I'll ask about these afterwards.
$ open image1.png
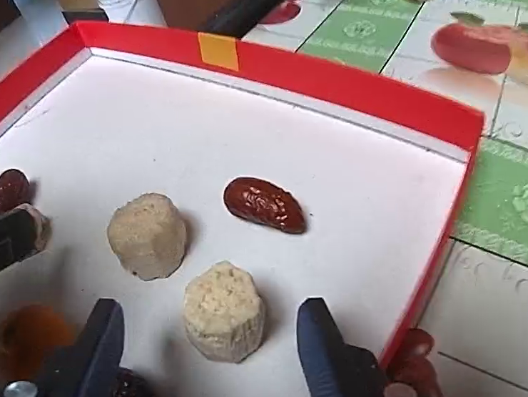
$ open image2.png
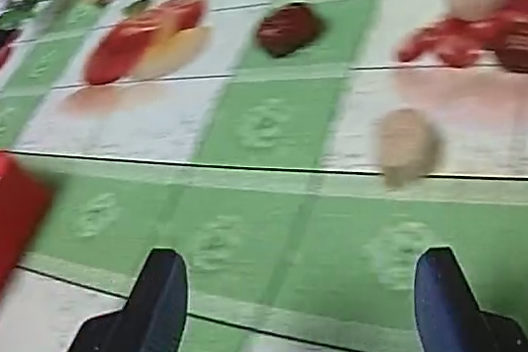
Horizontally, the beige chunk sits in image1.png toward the left.
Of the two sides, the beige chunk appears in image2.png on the right.
